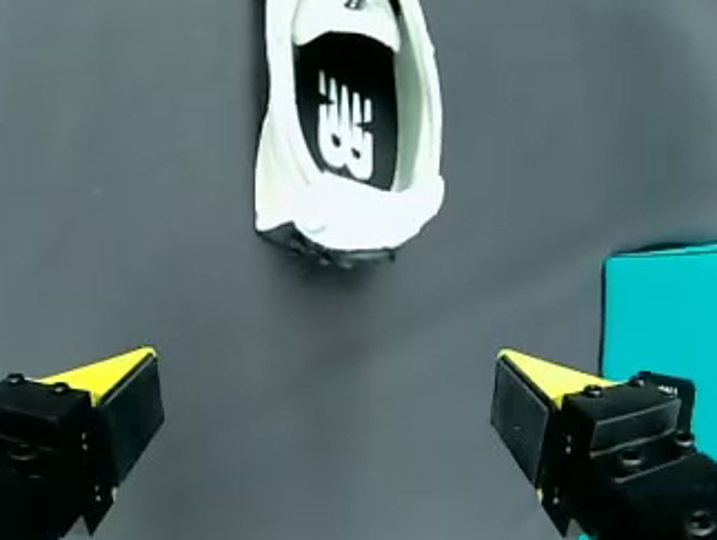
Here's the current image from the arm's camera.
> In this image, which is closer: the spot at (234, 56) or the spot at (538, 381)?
spot at (538, 381)
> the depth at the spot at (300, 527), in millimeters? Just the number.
277
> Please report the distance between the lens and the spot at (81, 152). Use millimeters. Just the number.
239
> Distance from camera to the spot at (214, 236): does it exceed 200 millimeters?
Yep
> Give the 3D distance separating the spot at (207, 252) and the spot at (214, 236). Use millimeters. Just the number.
10
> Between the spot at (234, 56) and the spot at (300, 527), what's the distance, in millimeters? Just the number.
308
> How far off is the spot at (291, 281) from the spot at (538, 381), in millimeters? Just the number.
193
